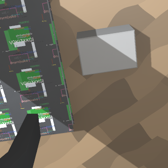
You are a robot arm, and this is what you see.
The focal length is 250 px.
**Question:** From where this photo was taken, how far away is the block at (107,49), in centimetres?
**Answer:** 25.9 centimetres

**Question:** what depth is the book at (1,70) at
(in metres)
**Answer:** 0.287 metres

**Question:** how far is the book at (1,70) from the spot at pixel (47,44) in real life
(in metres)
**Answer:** 0.063 metres

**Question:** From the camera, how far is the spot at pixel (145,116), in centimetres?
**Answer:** 33.4 centimetres

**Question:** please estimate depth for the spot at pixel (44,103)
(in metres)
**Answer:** 0.304 metres

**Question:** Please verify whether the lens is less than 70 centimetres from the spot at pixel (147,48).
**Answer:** yes

